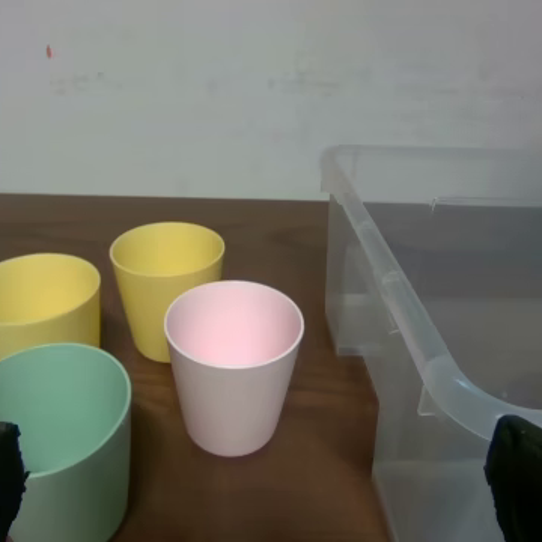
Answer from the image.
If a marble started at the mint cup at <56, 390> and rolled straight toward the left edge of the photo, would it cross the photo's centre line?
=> no
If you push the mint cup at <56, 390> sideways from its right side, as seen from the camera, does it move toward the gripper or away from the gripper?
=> away from the gripper
